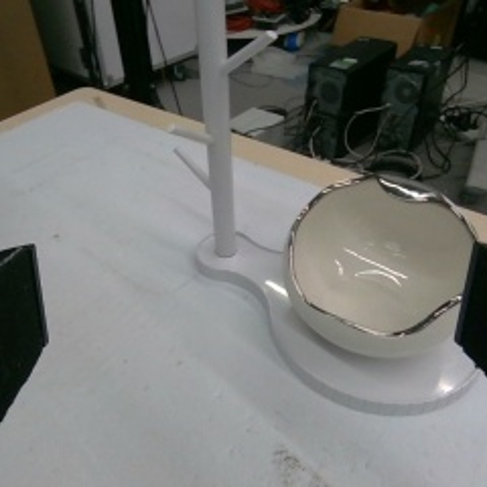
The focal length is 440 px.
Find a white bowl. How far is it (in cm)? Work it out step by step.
Location: (380, 242)
Endpoints: (356, 353), (395, 176)
Size in pixels = √((395 − 356)² + (353 − 176)²) = 181 px
Real size ≈ 13.0 cm
Depth = focal length × real size ÷ size in pixels = 440 × 13.0 ÷ 181 = 31.6 cm
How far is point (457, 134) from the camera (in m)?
1.793
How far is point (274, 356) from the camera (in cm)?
34.8
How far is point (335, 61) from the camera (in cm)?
164.0
